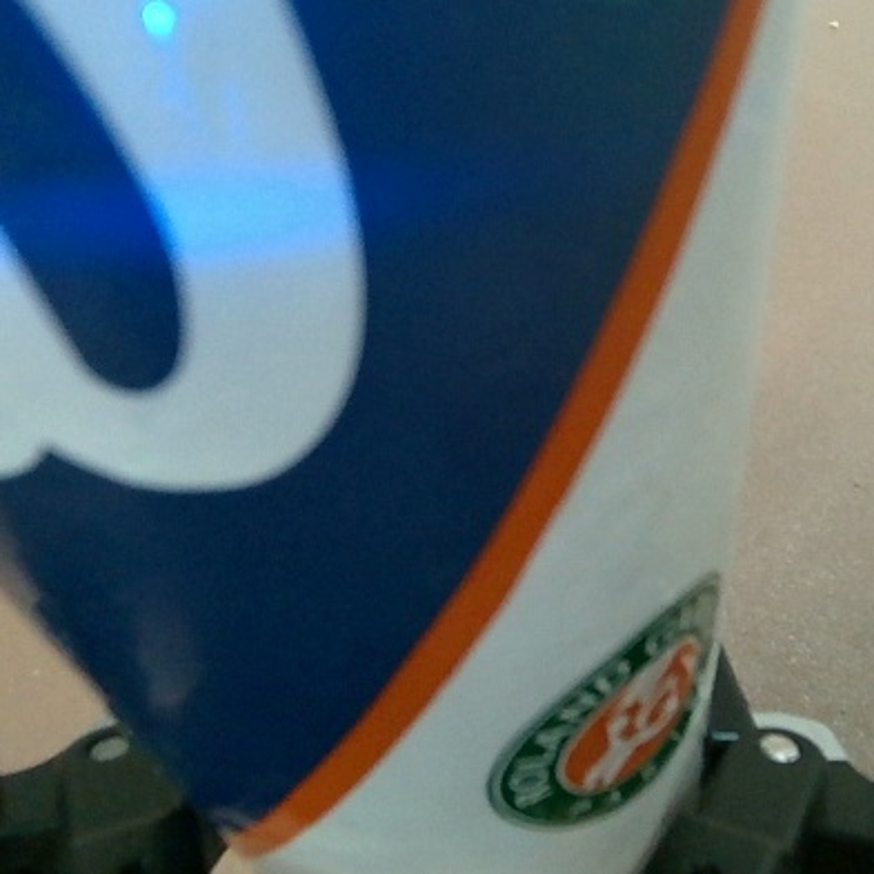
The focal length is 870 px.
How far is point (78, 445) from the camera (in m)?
0.065
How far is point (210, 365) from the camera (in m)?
0.063
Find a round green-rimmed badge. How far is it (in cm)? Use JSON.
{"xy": [606, 739], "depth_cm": 8.5}
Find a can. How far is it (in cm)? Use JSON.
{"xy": [299, 190], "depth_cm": 5.9}
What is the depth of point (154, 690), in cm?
7.6
